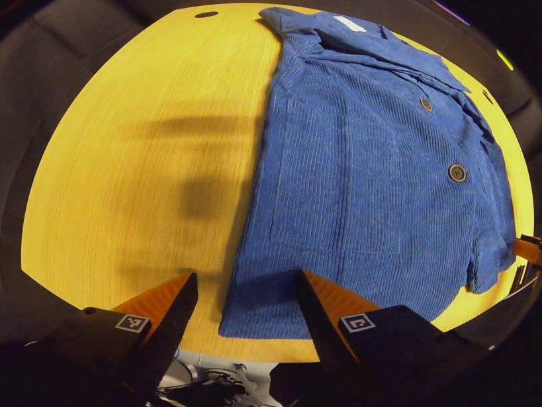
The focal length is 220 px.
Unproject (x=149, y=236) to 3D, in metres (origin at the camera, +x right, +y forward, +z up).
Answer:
(-0.103, 0.157, -0.033)

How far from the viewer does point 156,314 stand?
0.082 metres

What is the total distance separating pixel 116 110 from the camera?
19.0 cm

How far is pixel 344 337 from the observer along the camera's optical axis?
70mm

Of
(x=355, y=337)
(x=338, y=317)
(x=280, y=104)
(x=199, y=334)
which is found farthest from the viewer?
(x=280, y=104)

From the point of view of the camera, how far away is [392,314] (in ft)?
0.252

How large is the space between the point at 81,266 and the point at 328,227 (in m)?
0.244

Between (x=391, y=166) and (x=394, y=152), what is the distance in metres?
0.019

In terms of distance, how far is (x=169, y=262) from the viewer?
0.502ft

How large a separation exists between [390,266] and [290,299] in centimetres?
9.0

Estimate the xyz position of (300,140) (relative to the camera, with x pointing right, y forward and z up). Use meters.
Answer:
(0.027, 0.177, 0.062)

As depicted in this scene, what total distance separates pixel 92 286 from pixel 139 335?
0.154m

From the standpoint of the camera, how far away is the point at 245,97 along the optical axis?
0.192 m

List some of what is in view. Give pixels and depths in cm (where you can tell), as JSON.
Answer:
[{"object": "white label", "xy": [349, 23]}, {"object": "round wooden table", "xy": [139, 159], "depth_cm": 17.3}, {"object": "blue corduroy shirt", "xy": [363, 179], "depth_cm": 17.0}]

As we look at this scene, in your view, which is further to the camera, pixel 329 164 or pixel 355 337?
pixel 329 164

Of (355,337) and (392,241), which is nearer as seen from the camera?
(355,337)

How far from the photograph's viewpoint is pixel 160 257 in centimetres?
15.3

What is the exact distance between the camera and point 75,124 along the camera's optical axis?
0.186 meters
